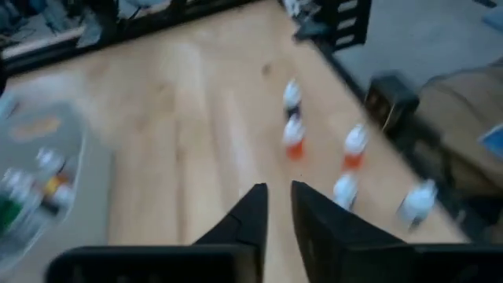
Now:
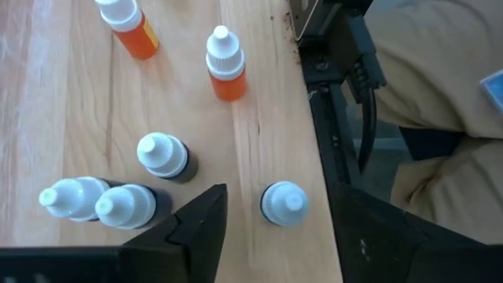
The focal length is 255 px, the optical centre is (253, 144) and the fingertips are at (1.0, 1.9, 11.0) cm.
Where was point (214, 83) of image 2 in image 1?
[347, 159]
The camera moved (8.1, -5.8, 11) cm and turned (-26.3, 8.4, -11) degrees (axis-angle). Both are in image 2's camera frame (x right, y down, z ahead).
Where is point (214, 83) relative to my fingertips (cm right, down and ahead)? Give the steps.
Same point in image 1: (347, 159)
Lens distortion: small
With the camera's turn undone = (347, 159) rotated by (26.3, -8.4, 11) degrees = (318, 54)
Shift in x = 318 - 214 = 104 px
Pixels from centre = 318 - 253 = 65 px
Depth = (focal length * move right - pixels from centre * move ahead) / shift = (255 * 8.1 - 65 * 11) / 104 = (2065.5 - 715) / 104 = 1350.5 / 104 = 13.0 cm
Right of the camera = (x - centre x) * depth / focal length = (214 - 253) * 13.0 / 255 = -2.0 cm
Down from the camera = (y - centre y) * depth / focal length = (83 - 144) * 13.0 / 255 = -3.1 cm
Offset = (right, down, depth) - fingertips = (-2.0, -3.1, 13.0) - (1.0, 1.9, 11.0) = (-3.0, -5.0, 2.0) cm
Would the fingertips close on that exact spot? no
